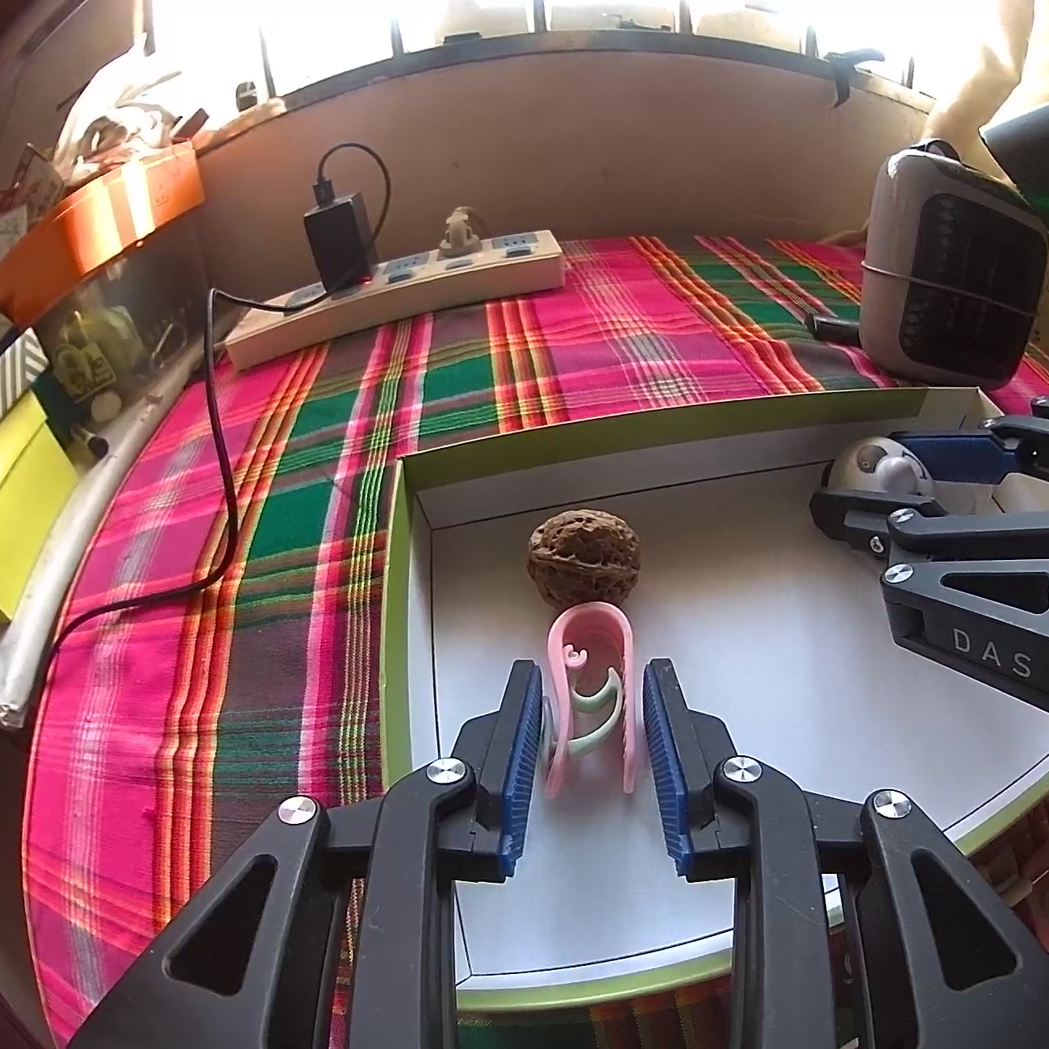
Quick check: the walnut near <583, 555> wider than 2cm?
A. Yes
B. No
A

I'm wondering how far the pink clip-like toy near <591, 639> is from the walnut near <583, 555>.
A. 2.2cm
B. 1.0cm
A

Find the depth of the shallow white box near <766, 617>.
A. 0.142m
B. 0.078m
A

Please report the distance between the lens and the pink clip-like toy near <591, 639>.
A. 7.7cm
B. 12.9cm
B

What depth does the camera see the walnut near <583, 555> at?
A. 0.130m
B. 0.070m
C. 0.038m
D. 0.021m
A

